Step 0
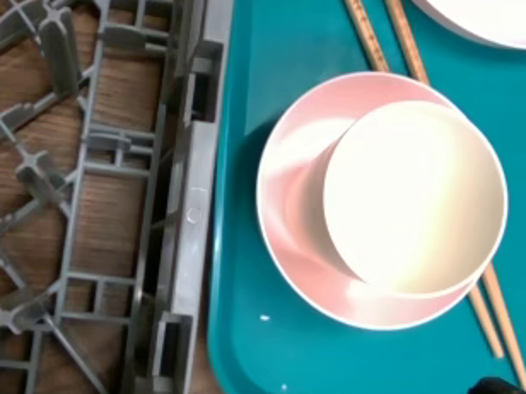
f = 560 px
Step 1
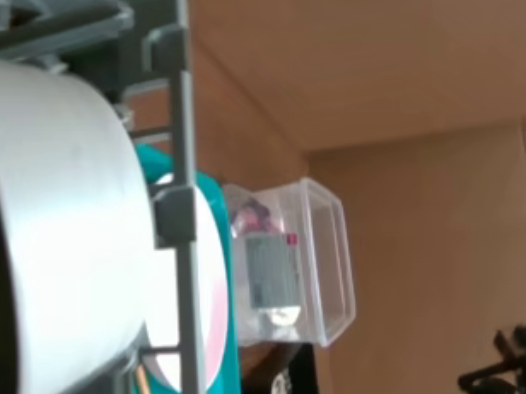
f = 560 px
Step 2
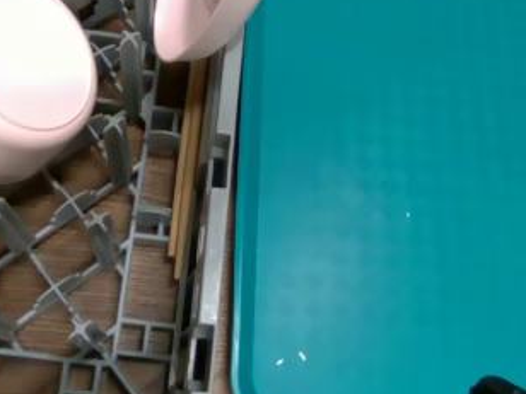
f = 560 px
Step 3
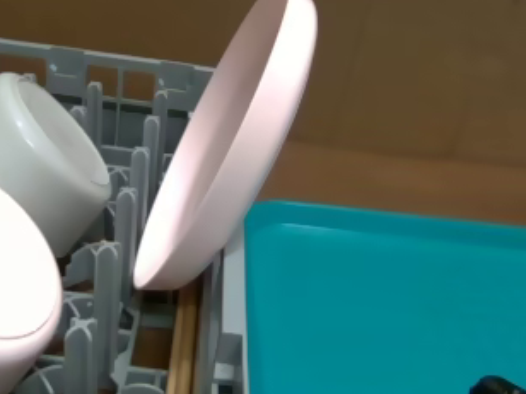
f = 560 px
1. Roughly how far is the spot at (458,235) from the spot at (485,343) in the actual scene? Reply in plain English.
Looks like 126 mm.
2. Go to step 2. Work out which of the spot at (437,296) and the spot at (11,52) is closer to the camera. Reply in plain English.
The spot at (11,52), I think.
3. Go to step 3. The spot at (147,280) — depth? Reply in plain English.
About 257 mm from the camera.
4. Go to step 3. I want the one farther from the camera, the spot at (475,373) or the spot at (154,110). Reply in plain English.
Probably the spot at (154,110).
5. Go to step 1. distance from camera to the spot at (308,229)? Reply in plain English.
I'd say 593 mm.
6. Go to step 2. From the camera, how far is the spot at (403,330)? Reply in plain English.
Its depth is about 367 mm.
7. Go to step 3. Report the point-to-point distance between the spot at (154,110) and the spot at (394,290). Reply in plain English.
It's about 241 mm.
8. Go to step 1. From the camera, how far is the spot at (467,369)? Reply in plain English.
That's 1164 mm.
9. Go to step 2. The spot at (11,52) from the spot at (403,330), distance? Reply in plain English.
Roughly 285 mm.
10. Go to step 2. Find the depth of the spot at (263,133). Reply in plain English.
Looks like 393 mm.
